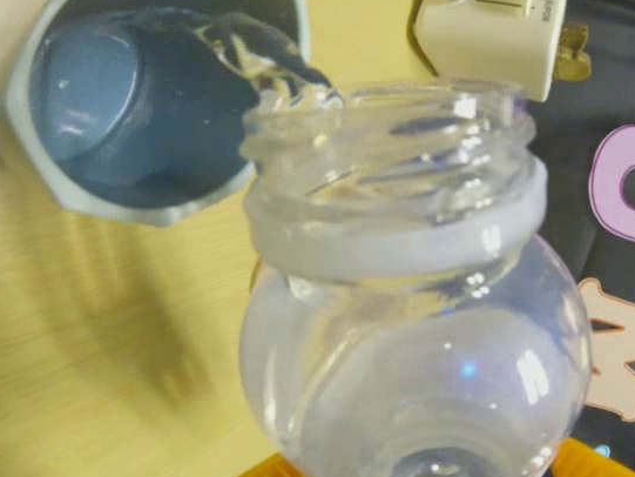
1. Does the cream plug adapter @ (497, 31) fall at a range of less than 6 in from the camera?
no
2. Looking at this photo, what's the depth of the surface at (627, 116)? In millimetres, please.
581 mm
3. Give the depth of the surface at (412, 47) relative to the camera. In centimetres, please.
40.7 cm
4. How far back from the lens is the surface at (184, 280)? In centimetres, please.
25.0 cm
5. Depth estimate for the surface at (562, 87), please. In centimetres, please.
65.1 cm
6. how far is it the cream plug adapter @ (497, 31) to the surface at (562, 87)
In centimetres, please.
50.2 cm
